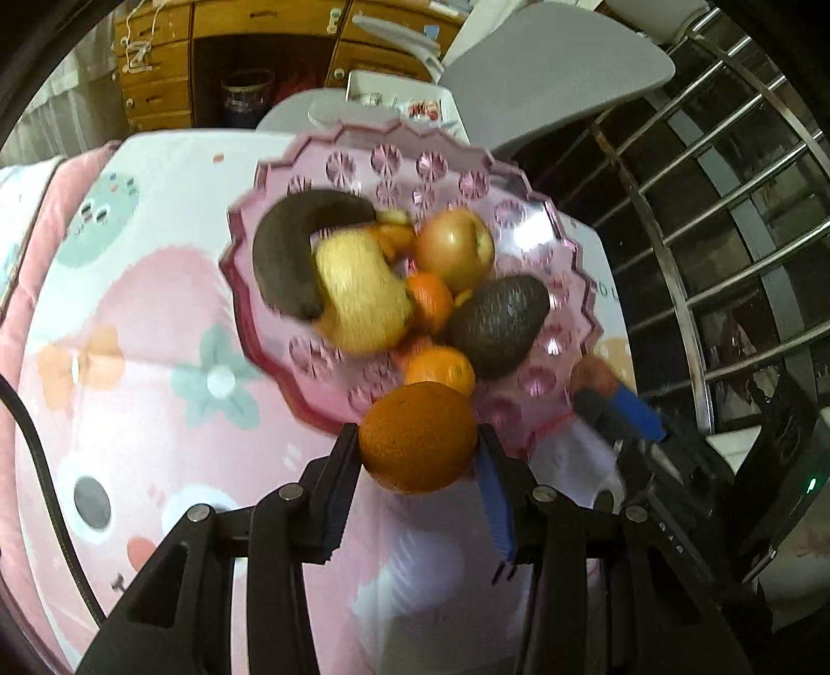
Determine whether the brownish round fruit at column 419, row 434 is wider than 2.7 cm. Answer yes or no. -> yes
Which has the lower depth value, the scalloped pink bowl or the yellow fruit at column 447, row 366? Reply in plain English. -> The yellow fruit is nearer the lens.
